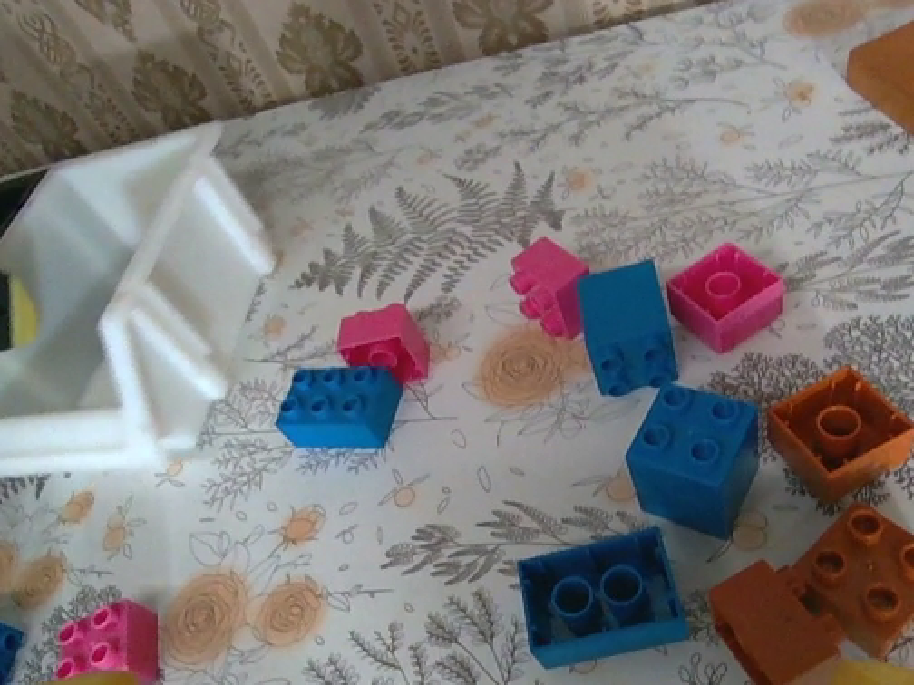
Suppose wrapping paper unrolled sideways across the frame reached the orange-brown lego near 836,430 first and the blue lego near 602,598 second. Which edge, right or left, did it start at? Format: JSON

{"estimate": "right"}

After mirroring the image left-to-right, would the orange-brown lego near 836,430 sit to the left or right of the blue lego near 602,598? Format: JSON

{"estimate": "left"}

